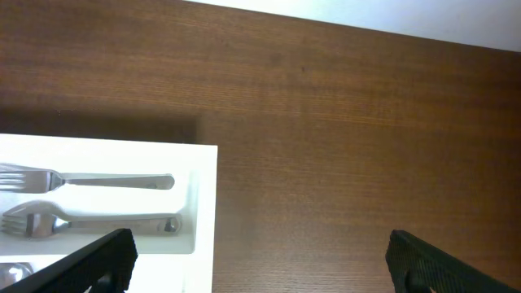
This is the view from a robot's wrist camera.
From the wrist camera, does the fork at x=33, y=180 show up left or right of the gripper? left
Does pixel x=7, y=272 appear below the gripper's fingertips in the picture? yes
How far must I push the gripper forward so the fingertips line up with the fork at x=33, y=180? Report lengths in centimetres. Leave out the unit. 17.9
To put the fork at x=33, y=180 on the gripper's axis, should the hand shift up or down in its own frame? down
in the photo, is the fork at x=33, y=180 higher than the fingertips yes
